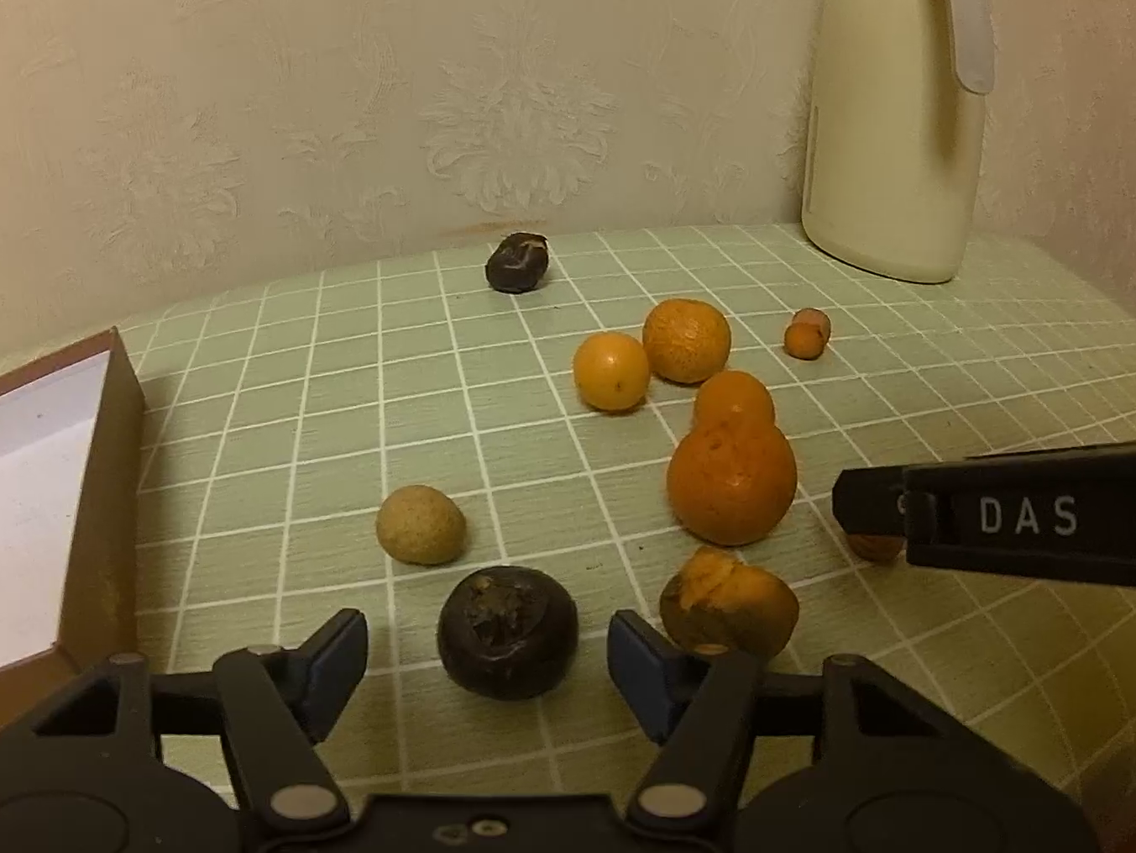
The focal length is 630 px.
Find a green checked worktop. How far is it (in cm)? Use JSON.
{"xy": [305, 376], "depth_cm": 30.0}
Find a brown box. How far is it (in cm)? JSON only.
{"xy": [116, 493], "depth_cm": 20.9}
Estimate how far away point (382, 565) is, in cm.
20.3
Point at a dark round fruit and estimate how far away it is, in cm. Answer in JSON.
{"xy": [508, 632], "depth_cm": 15.4}
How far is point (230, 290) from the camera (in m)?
0.389
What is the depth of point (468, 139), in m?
0.386
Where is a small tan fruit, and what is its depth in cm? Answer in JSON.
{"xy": [420, 525], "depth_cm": 18.9}
